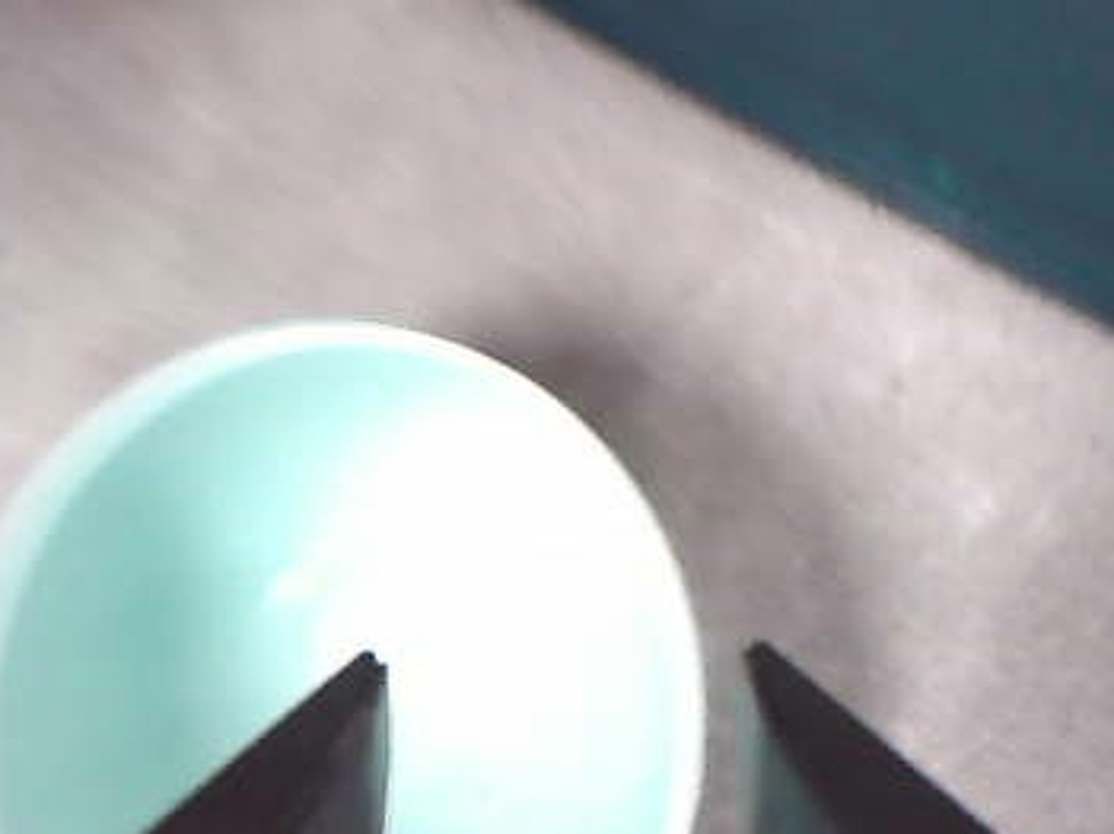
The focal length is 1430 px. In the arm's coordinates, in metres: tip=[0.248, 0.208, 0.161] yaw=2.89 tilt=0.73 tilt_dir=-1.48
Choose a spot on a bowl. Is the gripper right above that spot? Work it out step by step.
Bowl: at (167, 660)
Going straight down, the gripper lands at: (787, 760)
Error right in the picture ≈ -0.105 m
Error up in the picture ≈ 0.016 m
Picture right, in the arm's axes = (cos(yaw), sin(yaw)) = (cos(2.89), sin(2.89)) = (-0.969, 0.249)
Picture up, in the arm's axes = (-sin(yaw), cos(yaw)) = (-0.249, -0.969)
Move = error right × picture right + error up × picture up = -0.105 × (-0.969, 0.249) + 0.016 × (-0.249, -0.969) = (0.098, -0.042) m
Goal = tip + move = (0.248, 0.208) + (0.098, -0.042) = (0.346, 0.166) m
Distance to move = √(0.098² + (-0.042)²) = 0.107 m
Lined up (within 0.02 m)? 0.107 ≥ 0.02, so no
